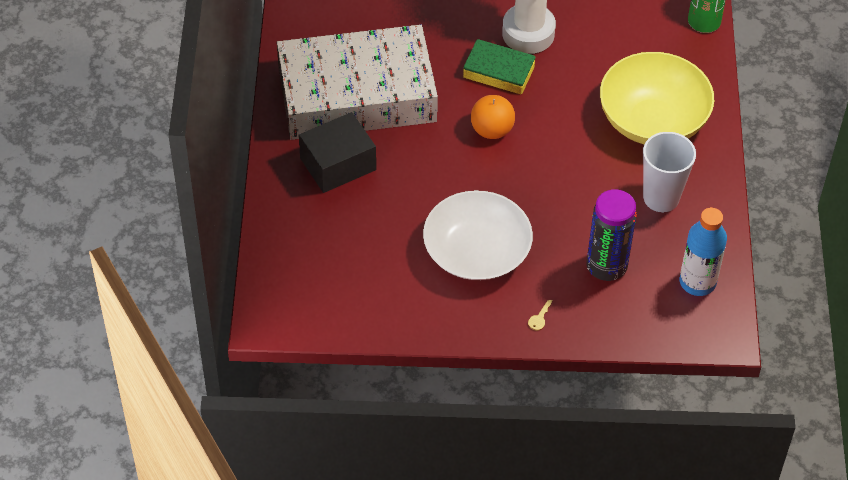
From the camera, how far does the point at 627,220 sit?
9.048 ft

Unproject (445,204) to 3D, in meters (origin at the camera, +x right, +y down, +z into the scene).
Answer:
(0.031, -0.052, 2.911)

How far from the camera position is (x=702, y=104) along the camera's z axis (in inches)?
119.36

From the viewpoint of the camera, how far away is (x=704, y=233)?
108.62 inches

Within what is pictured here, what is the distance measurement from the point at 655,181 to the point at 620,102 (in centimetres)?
21.7

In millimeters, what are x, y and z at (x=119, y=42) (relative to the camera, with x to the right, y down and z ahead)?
(-607, -394, 3964)

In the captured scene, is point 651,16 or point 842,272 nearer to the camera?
point 651,16

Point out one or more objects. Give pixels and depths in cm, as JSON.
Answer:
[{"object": "bottle", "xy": [704, 254], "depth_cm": 277.7}, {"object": "key", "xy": [539, 318], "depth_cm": 282.9}]

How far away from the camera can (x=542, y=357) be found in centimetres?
279.5

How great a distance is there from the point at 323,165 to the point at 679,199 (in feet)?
1.732

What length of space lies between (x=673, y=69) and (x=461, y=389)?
0.755 metres

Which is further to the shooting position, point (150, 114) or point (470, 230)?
point (150, 114)

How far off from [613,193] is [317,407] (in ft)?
1.741

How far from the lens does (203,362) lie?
2.806 metres

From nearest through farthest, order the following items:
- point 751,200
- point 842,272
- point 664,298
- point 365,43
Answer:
point 664,298, point 365,43, point 842,272, point 751,200

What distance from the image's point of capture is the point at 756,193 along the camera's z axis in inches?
148.10

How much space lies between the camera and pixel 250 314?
2832 mm

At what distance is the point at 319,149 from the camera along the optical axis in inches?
115.47
